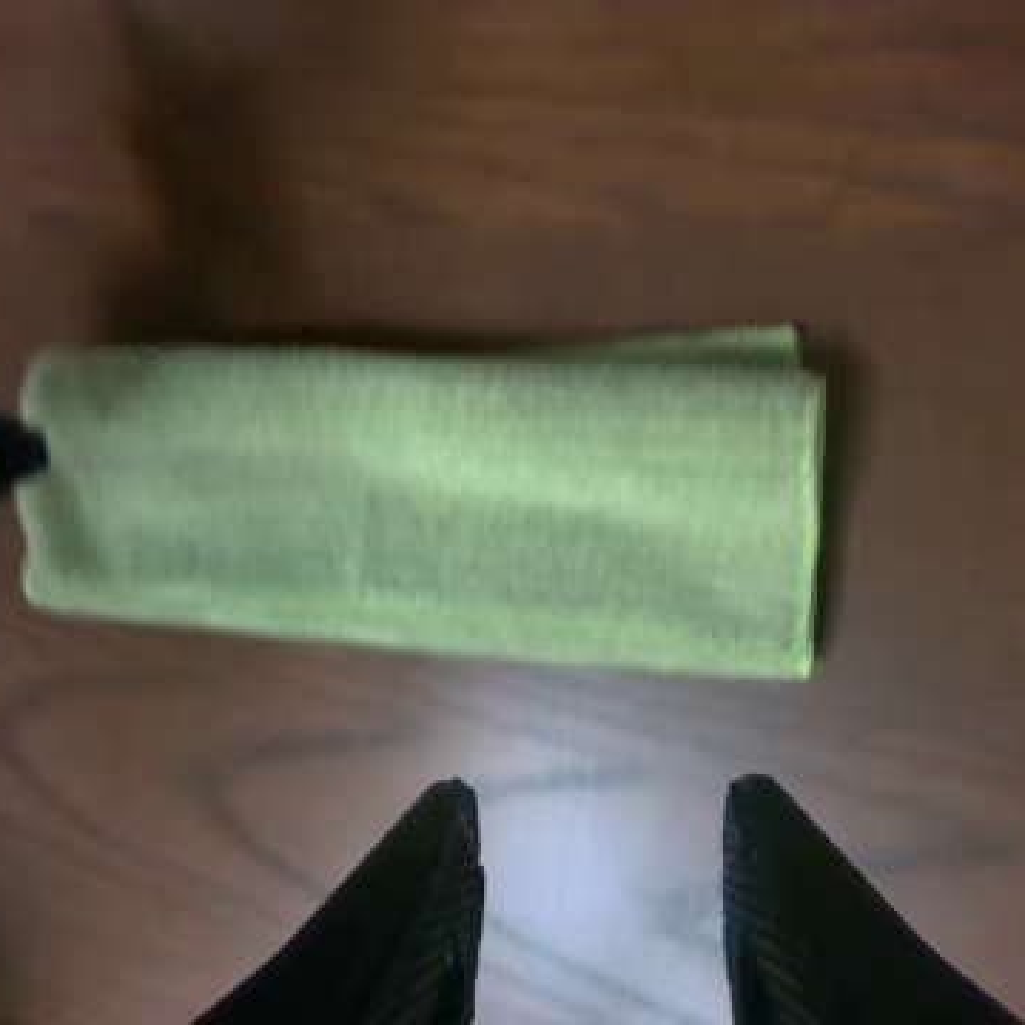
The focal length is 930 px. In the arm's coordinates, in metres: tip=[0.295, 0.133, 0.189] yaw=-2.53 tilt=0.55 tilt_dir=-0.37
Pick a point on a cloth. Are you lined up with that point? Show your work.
Cloth: pixel (536, 508)
Where the gripper would land: (801, 639)
Error right in the picture ≈ -0.088 m
Error up in the picture ≈ 0.040 m
Picture right, in the arm's axes = (cos(yaw), sin(yaw)) = (cos(-2.53), sin(-2.53)) = (-0.819, -0.574)
Picture up, in the arm's axes = (-sin(yaw), cos(yaw)) = (0.574, -0.819)
Move = error right * picture right + error up * picture up = -0.088 * (-0.819, -0.574) + 0.040 * (0.574, -0.819) = (0.095, 0.018) m
New position = tip + move = (0.295, 0.133) + (0.095, 0.018) = (0.390, 0.151) m
Length of the move = sqrt(0.095^2 + 0.018^2) = 0.097 m
Lined up (within 0.02 m)? 0.097 >= 0.02, so no
